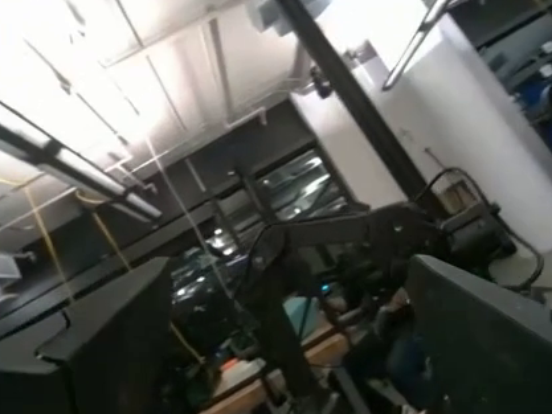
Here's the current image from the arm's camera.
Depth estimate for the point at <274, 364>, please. 0.691 metres
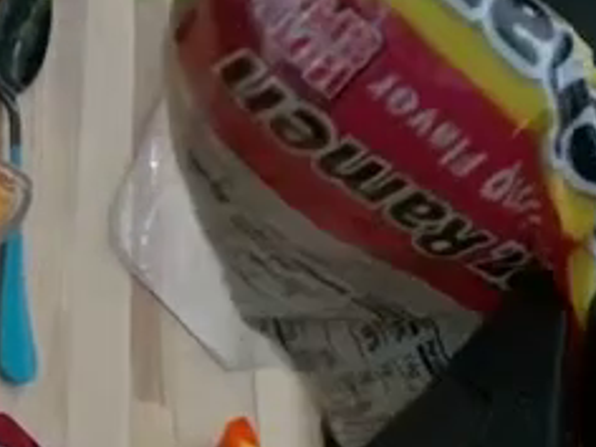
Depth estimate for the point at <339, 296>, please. 0.114 metres
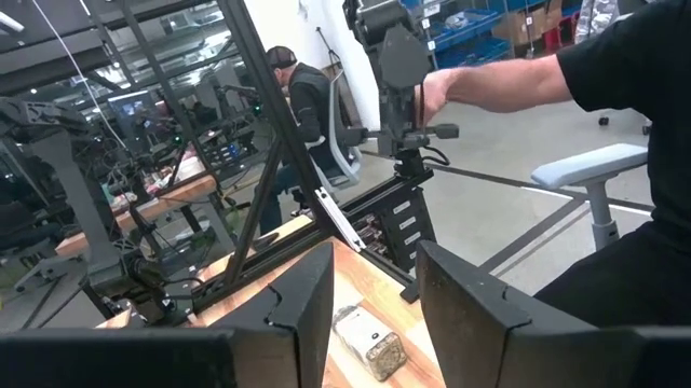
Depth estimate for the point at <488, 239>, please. 1.964 metres
